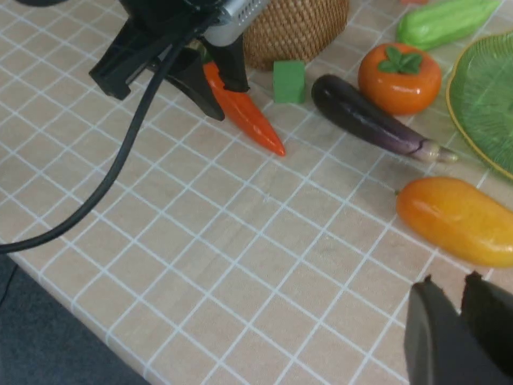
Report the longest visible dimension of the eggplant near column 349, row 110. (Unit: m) 0.151 m
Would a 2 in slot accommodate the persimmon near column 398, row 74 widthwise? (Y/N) N
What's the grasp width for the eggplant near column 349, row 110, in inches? 1.4 in
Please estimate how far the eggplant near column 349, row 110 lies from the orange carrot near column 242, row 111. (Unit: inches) 4.6 in
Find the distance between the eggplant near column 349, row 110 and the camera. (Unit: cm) 51.8 cm
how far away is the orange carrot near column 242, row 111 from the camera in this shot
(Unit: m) 0.537 m
